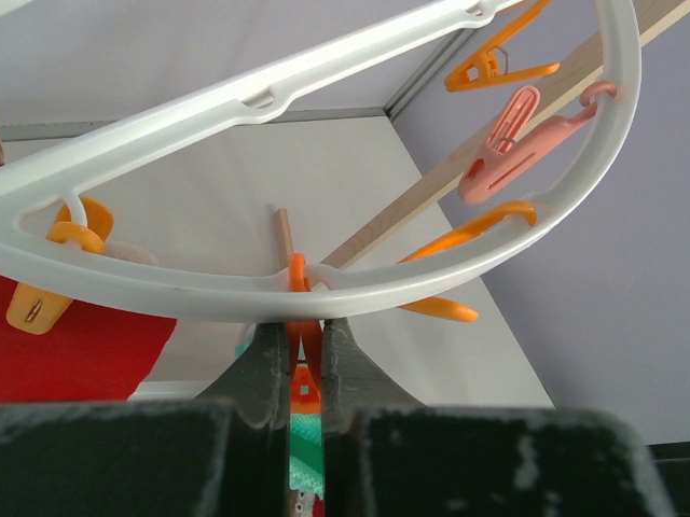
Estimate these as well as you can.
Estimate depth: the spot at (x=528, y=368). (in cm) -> 86.9 centimetres or so.
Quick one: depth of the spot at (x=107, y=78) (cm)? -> Depth: 56.4 centimetres.
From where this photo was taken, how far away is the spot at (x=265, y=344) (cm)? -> 10.7 centimetres or so.
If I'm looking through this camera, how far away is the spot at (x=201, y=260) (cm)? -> Depth: 60.3 centimetres.
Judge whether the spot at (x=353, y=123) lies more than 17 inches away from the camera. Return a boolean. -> True
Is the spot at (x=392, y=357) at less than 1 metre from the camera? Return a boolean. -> True
